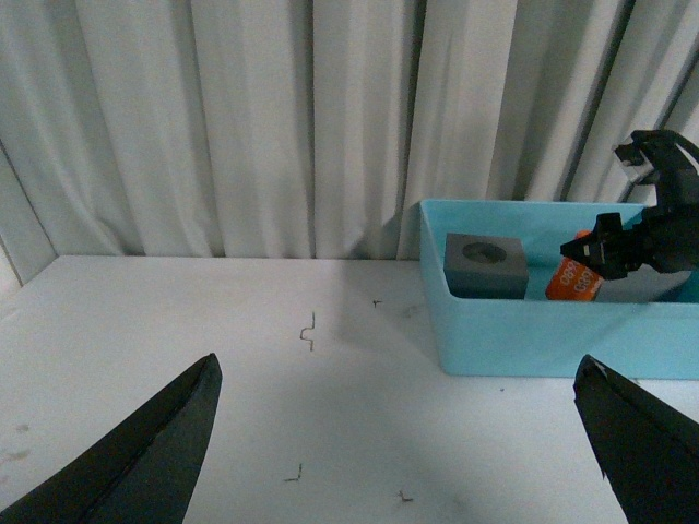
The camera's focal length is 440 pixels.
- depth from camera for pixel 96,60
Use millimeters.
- 482 mm
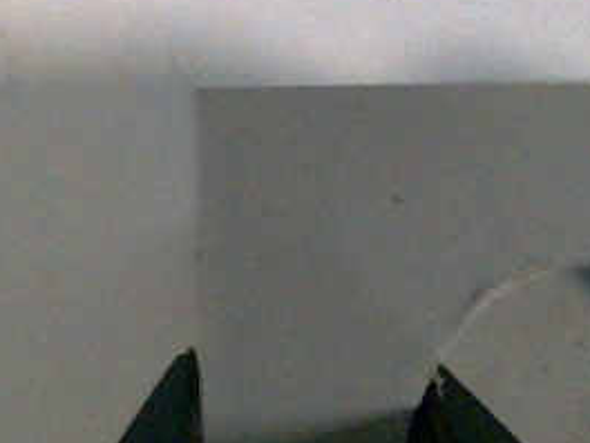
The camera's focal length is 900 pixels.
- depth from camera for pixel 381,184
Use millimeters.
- 95 mm
